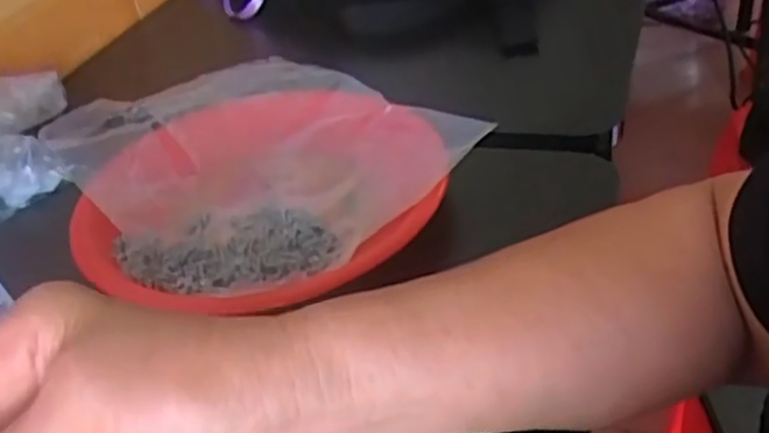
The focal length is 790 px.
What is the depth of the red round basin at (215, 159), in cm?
49.7
